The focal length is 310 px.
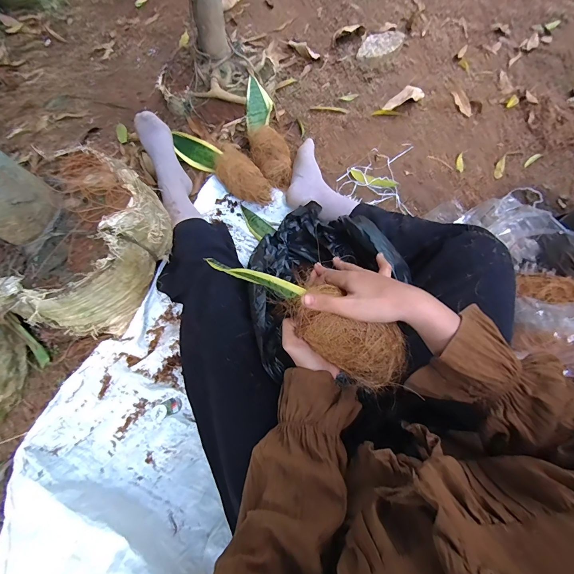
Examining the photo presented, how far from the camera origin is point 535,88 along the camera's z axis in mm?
940

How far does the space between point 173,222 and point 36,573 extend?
0.633 m

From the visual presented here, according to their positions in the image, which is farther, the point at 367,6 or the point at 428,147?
the point at 367,6

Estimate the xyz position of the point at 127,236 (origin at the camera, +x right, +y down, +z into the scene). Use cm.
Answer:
(-27.5, -8.7, 53.9)

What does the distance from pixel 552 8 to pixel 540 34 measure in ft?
0.694

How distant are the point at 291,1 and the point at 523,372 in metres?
1.580

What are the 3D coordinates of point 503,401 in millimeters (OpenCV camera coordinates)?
(212, 112, 306)

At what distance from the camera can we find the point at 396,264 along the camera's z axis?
54.9cm

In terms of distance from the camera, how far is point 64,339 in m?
0.615

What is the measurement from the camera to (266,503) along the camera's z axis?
1.104 ft

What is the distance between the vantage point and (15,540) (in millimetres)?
499

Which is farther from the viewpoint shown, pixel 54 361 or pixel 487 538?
pixel 54 361

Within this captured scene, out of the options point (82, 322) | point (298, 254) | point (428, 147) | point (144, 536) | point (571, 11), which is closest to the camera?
point (144, 536)

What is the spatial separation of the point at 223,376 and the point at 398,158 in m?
0.736

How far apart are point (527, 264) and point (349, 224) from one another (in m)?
0.386

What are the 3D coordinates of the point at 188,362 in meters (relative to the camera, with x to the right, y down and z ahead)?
(-0.185, 0.142, 0.588)

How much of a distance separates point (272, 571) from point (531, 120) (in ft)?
3.856

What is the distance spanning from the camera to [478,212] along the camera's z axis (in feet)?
2.311

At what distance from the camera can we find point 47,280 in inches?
19.30

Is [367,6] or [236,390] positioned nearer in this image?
[236,390]

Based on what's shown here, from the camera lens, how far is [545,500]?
227mm

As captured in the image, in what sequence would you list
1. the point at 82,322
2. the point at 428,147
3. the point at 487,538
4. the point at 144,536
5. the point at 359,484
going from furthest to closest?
1. the point at 428,147
2. the point at 82,322
3. the point at 144,536
4. the point at 359,484
5. the point at 487,538

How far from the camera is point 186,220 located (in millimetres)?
708
